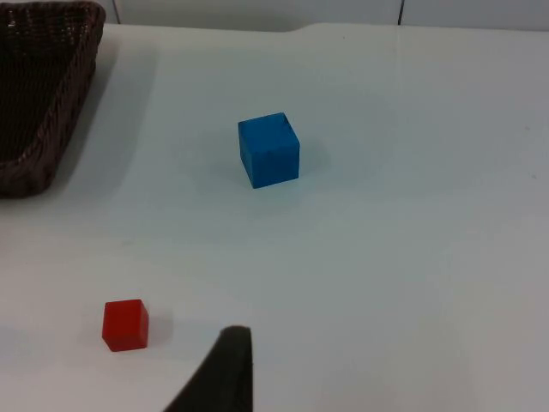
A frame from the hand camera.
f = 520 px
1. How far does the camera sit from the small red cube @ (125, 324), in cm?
40 cm
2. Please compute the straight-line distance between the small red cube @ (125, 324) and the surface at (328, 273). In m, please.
0.18 m
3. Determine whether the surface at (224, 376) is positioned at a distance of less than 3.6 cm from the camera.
no
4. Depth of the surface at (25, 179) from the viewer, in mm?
498 mm
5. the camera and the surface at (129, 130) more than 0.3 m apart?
yes
